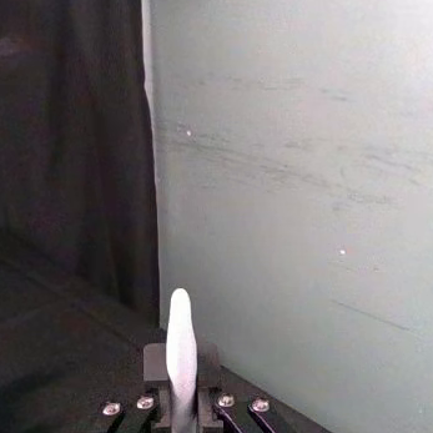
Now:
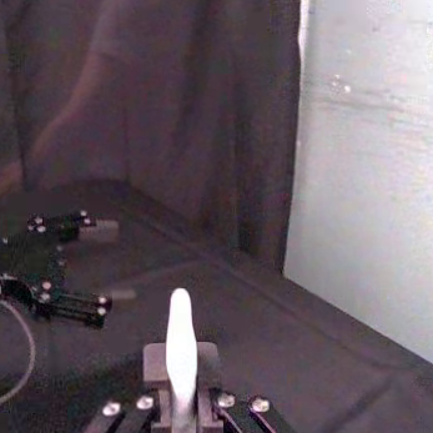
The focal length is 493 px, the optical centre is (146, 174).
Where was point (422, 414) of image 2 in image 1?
hidden
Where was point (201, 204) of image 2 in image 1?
[78, 240]
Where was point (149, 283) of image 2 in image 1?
[9, 329]
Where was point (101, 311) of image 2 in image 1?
out of view
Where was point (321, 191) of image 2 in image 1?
[180, 220]
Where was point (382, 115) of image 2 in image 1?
[216, 154]
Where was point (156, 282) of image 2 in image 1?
[16, 327]
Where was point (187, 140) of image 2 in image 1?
[58, 185]
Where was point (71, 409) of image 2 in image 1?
out of view
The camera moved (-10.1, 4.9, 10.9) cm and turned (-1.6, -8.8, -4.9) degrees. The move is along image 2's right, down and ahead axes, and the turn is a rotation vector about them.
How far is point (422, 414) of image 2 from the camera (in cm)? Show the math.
Same point in image 1: hidden, so can't triangulate
Estimated depth ≈ 39.4 cm
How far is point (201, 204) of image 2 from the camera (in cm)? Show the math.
Same point in image 1: (78, 240)
Lens distortion: small
Corrected for the turn = (78, 240) rotated by (1.6, 8.8, 4.9) degrees = (149, 223)
Parallax in x = 149 - 201 = -52 px
Pixels from centre = 149 - 146 = 3 px
Depth = (focal length * move right - pixels from centre * move ahead) / parallax = (493 * (-10.1) - 3 * 10.9) / (-52) = (-4979.3 - 32.7) / (-52) = -5012 / (-52) = 96.4 cm
